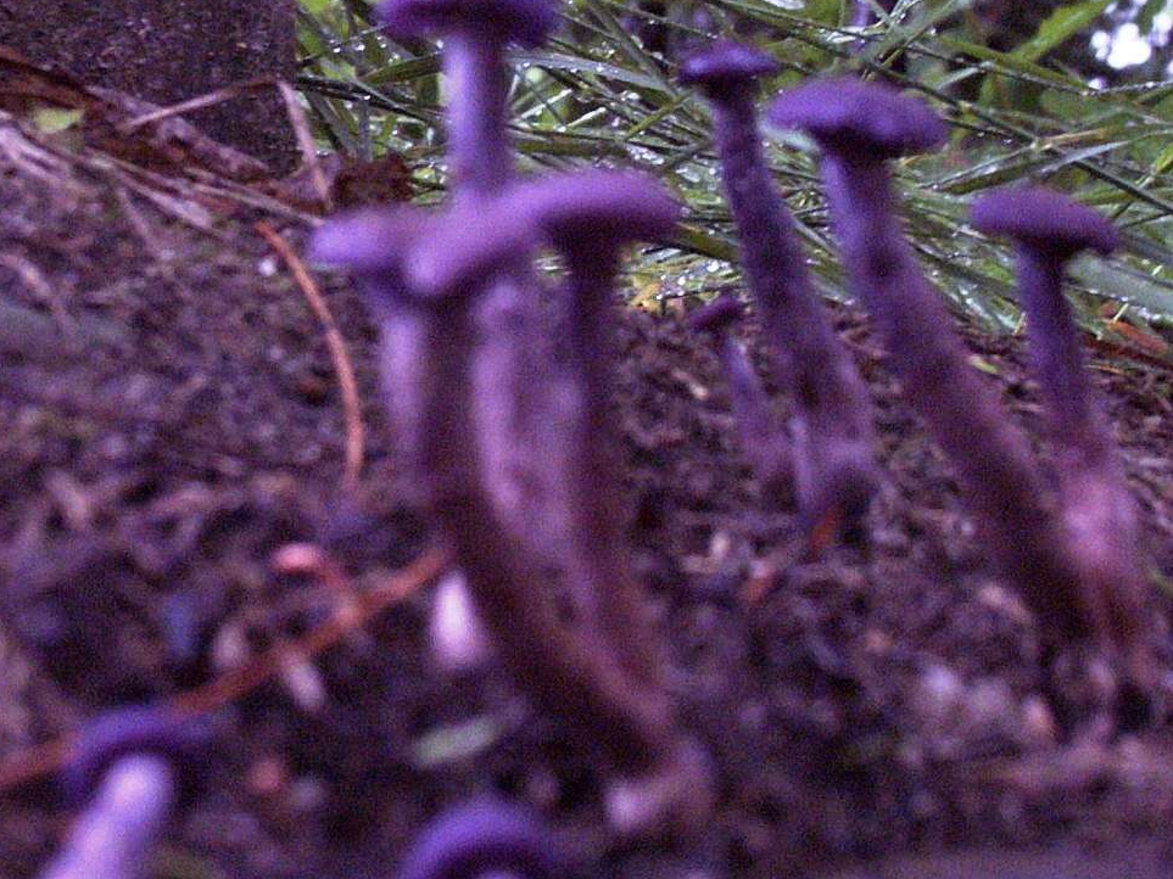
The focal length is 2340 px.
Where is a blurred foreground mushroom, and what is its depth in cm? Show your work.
Pixel: (943, 353)
Edges: (819, 79), (1073, 643)
Size in the image = sqrt((1073 - 819)**2 + (643 - 79)**2) = 619 px
Real size ~ 7.5 cm
Depth = focal length * real size / size in the image = 2340 * 7.5 / 619 = 28.4 cm
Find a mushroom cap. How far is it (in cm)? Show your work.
Pixel: (472, 3)
Edges: (381, 3), (554, 5)
Size in the image = sqrt((554 - 381)**2 + (5 - 3)**2) = 173 px
Real size ~ 2.0 cm
Depth = focal length * real size / size in the image = 2340 * 2.0 / 173 = 27.1 cm
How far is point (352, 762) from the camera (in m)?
0.247
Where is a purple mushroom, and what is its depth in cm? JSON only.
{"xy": [484, 169], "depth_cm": 28.1}
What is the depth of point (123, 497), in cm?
27.3
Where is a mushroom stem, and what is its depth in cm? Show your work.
Pixel: (514, 560)
Edges: (419, 322), (624, 770)
Size in the image = sqrt((624 - 419)**2 + (770 - 322)**2) = 493 px
Real size ~ 5.0 cm
Depth = focal length * real size / size in the image = 2340 * 5.0 / 493 = 23.7 cm
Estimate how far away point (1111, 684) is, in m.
0.279
